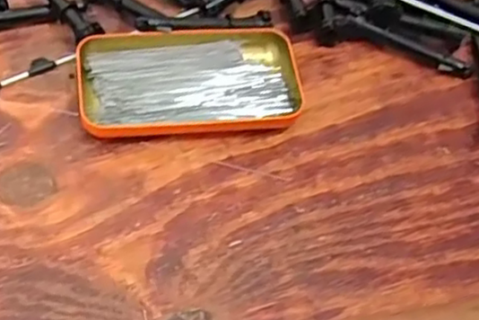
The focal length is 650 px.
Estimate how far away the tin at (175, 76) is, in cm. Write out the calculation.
Opposite edges: (77, 88), (299, 76)
Actual span: about 14.6 cm
Span in pixels = sqrt((299 - 77)^2 + (88 - 76)^2) = 222 px
Distance from the camera = focal length * actual span / span in pixels = 650 * 14.6 / 222 = 42.7 cm
